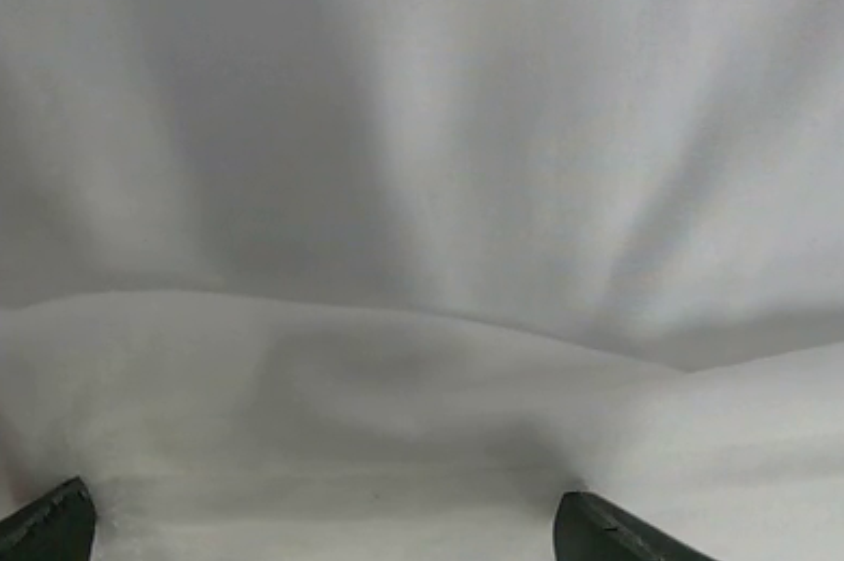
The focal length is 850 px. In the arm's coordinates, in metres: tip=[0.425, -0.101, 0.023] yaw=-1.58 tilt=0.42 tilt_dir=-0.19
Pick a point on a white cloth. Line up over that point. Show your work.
White cloth: pixel (704, 126)
Where the gripper would land: (328, 489)
Error right in the image ≈ 0.057 m
Error up in the image ≈ 0.064 m
Image right, in the arm's axes = (cos(yaw), sin(yaw)) = (cos(-1.58), sin(-1.58)) = (-0.009, -1.000)
Image up, in the arm's axes = (-sin(yaw), cos(yaw)) = (1.000, -0.009)
Move = error right × image right + error up × image up = 0.057 × (-0.009, -1.000) + 0.064 × (1.000, -0.009) = (0.063, -0.058) m
Goal = tip + move = (0.425, -0.101) + (0.063, -0.058) = (0.488, -0.159) m
Length of the move = √(0.063² + (-0.058)²) = 0.086 m
Lined up already (within 0.02 m)? 0.086 ≥ 0.02, so no
